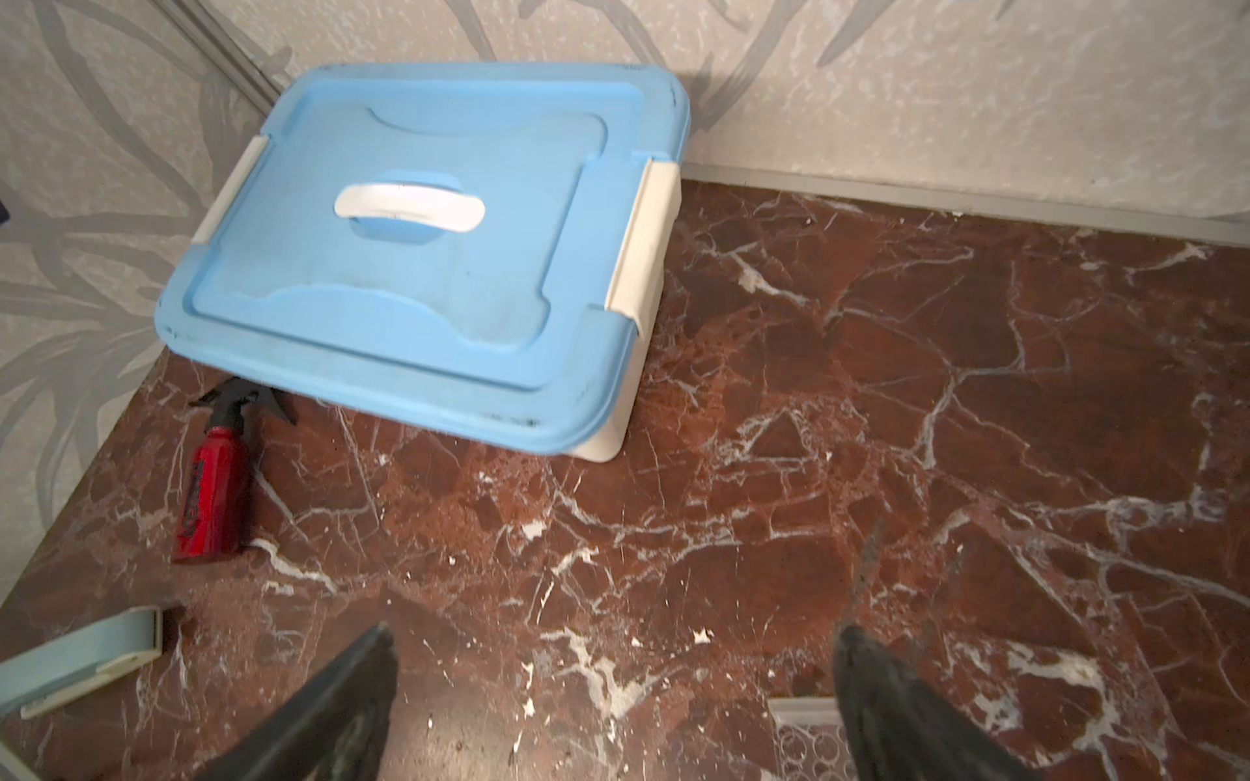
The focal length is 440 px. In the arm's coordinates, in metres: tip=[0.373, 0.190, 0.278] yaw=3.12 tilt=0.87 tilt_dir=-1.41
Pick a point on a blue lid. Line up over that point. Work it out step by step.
Blue lid: at (440, 323)
Spot straight below the gripper: (680, 597)
Error right in the picture: about -0.114 m
Error up in the picture: about 0.140 m
Picture right, in the arm's axes = (cos(yaw), sin(yaw)) = (cos(3.12), sin(3.12)) = (-1.000, 0.022)
Picture up, in the arm's axes = (-sin(yaw), cos(yaw)) = (-0.022, -1.000)
Move = error right * picture right + error up * picture up = -0.114 * (-1.000, 0.022) + 0.140 * (-0.022, -1.000) = (0.111, -0.143) m
New position = tip + move = (0.373, 0.190) + (0.111, -0.143) = (0.484, 0.047) m
Distance to move = sqrt(0.111^2 + (-0.143)^2) = 0.181 m
Already lined up (within 0.02 m)? 0.181 >= 0.02, so no
